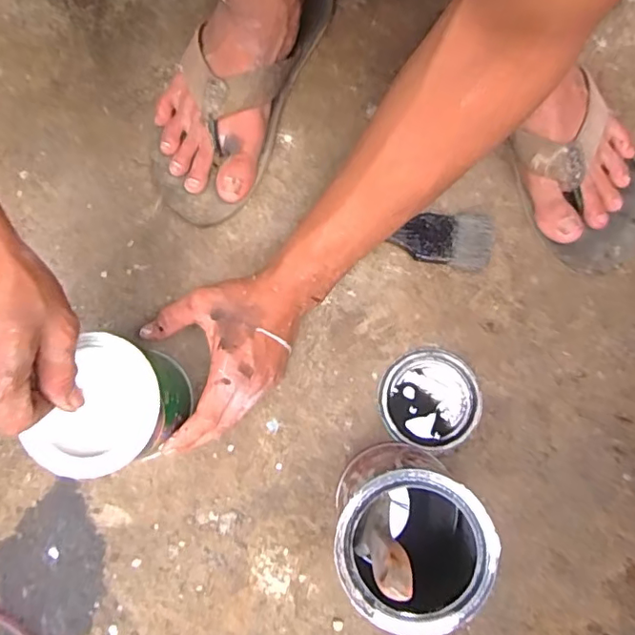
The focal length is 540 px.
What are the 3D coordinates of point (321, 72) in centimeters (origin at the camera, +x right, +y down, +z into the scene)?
(0.4, -25.2, 55.6)

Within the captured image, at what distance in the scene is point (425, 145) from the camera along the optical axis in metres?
0.360

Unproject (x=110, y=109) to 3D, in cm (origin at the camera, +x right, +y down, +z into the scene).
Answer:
(-21.2, -21.3, 54.4)

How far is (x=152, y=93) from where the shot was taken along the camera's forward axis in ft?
1.792

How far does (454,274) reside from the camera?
20.43 inches

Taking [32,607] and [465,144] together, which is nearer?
[465,144]

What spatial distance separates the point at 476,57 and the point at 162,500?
42.4 centimetres

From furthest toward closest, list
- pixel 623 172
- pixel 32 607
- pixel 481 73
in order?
pixel 623 172 > pixel 32 607 > pixel 481 73

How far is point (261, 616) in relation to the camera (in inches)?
18.45

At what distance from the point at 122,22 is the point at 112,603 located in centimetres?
56.2

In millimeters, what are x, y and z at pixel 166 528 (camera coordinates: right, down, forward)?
(-135, 188, 476)

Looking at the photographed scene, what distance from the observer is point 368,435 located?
19.53 inches

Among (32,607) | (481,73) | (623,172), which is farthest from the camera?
(623,172)

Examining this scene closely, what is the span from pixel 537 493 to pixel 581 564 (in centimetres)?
6.9

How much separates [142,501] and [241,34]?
0.427 metres

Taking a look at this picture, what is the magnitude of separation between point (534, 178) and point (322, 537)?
37.4 cm

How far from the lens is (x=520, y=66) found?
309 mm

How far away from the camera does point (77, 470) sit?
1.195 ft

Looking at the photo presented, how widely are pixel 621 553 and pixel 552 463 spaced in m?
0.095

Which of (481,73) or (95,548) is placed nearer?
(481,73)

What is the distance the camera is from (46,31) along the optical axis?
560 millimetres

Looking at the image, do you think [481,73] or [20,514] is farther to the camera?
[20,514]

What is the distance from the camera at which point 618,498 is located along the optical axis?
49.4 centimetres
